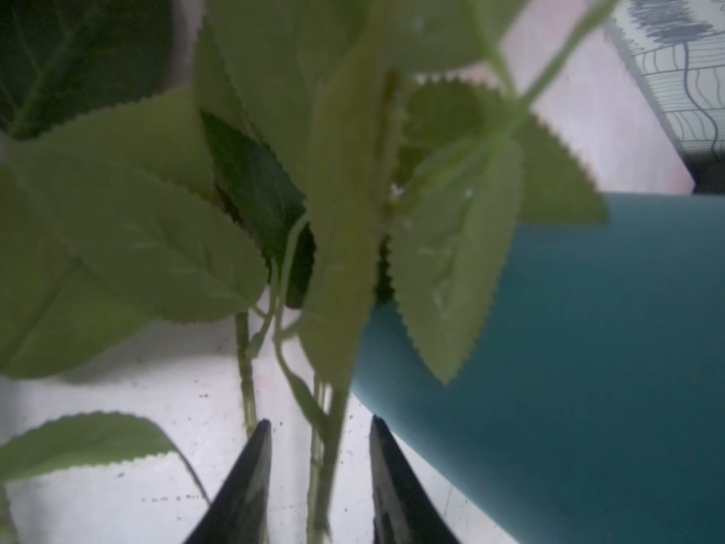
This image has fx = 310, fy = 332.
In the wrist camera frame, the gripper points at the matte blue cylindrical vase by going up.
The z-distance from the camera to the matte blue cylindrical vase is 5.2 centimetres.
